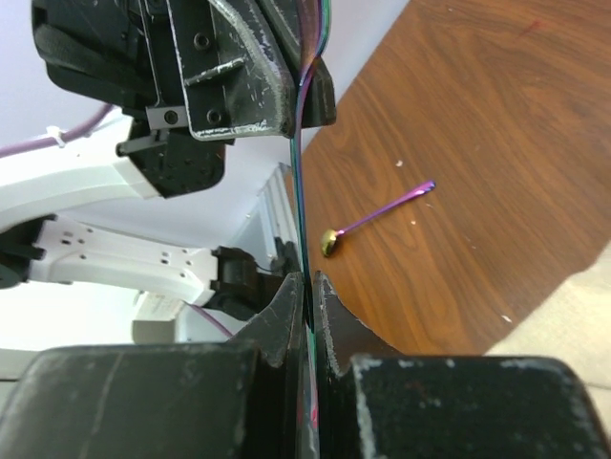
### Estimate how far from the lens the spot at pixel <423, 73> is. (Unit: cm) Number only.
47.7

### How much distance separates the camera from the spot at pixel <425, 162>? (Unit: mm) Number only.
437

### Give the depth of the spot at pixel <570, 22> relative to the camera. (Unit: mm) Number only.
333

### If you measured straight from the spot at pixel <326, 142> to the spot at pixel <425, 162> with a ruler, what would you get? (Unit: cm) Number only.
23.9

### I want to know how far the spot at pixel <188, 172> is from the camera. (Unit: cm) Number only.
28.6

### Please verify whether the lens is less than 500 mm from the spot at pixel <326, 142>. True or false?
false

